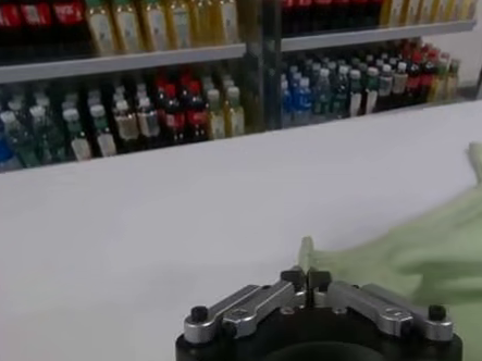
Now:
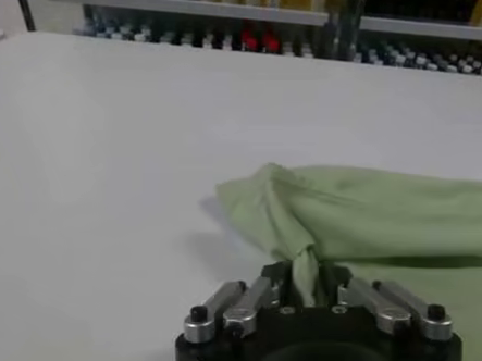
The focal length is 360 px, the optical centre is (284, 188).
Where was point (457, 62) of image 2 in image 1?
[375, 62]
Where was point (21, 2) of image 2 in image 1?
out of view
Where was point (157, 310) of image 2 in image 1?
out of view
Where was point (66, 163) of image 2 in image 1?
out of view
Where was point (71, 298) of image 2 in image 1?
out of view
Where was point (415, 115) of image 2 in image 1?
[413, 186]
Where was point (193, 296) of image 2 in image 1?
out of view
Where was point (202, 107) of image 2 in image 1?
[189, 254]
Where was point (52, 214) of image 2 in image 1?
out of view
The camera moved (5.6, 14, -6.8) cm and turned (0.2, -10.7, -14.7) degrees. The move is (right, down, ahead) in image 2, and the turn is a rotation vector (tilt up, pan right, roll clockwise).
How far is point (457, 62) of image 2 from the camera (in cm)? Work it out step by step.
Same point in image 1: (375, 62)
Lens distortion: small
Corrected for the turn = (375, 62) rotated by (-0.2, 10.7, 14.7) degrees = (482, 92)
Parallax in y = 92 - 62 = 30 px
Pixels from centre = 92 - 188 = -96 px
Depth = (focal length × move down - pixels from centre × move ahead) / parallax = (360 × 14 - (-96) × (-6.8)) / 30 = (5040 - 652.8) / 30 = 4387.2 / 30 = 146.2 cm
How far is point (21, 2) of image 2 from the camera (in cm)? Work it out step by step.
Same point in image 1: out of view, so can't triangulate
Depth ≈ 103.2 cm
